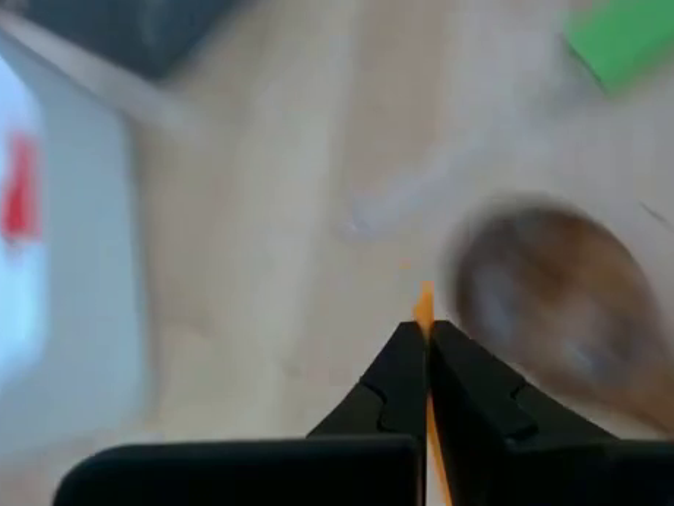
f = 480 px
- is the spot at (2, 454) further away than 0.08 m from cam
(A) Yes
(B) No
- (A) Yes
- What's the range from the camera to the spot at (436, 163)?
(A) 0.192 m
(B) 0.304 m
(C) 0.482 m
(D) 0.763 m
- (A) 0.192 m
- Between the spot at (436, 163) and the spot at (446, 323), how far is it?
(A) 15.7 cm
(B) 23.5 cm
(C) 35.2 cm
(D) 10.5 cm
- (D) 10.5 cm
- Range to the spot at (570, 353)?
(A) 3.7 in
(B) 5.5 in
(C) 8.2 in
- (B) 5.5 in
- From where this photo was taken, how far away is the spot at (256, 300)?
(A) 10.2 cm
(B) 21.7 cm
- (B) 21.7 cm
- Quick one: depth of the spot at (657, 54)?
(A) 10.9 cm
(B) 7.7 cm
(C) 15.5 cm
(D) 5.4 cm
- (C) 15.5 cm
